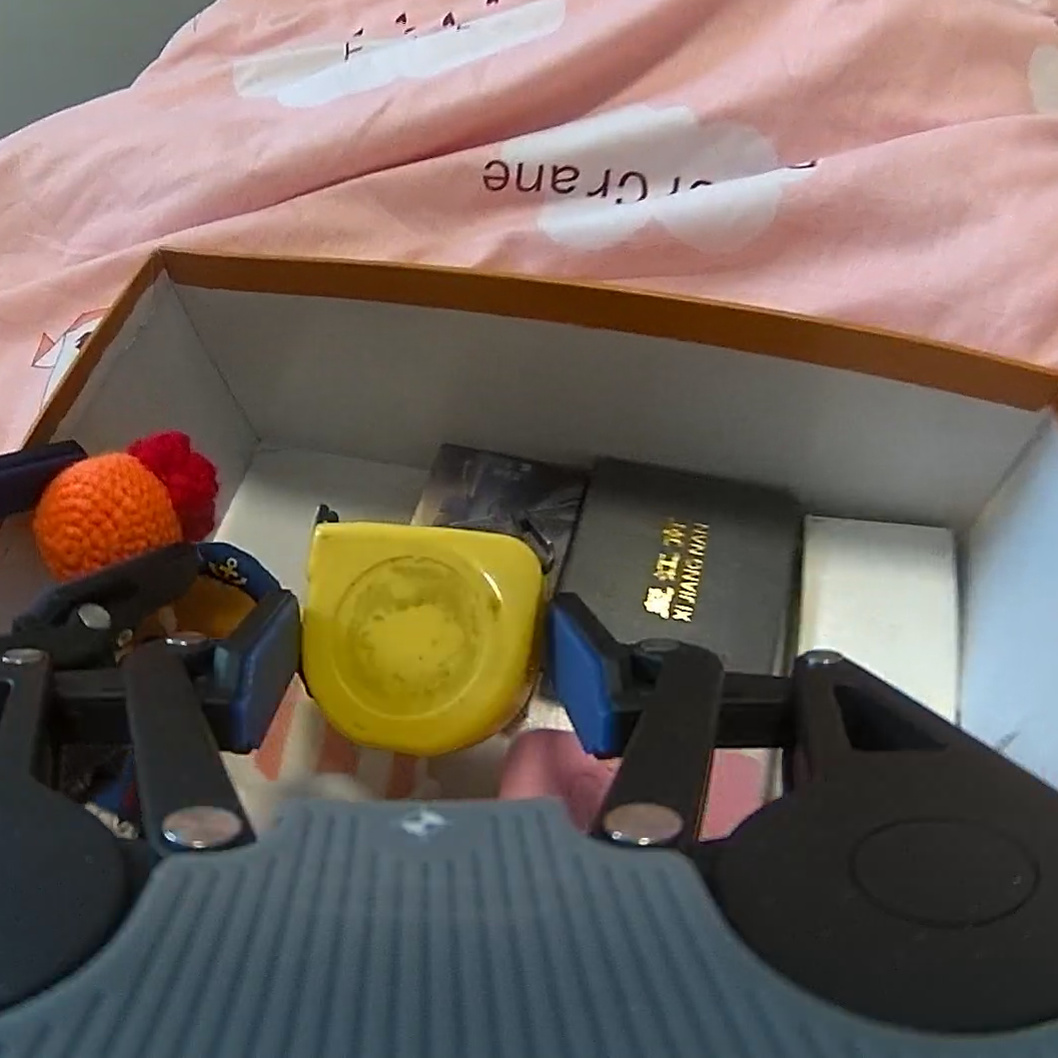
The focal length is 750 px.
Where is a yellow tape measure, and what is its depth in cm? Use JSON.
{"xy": [420, 636], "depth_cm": 13.6}
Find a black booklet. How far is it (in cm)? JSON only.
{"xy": [688, 558], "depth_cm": 22.5}
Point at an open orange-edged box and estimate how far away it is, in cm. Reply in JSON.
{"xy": [598, 307], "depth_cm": 19.7}
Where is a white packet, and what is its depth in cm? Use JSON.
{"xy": [878, 607], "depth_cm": 20.6}
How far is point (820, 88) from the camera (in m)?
0.31
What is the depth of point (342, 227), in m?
0.37
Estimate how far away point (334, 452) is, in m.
0.31
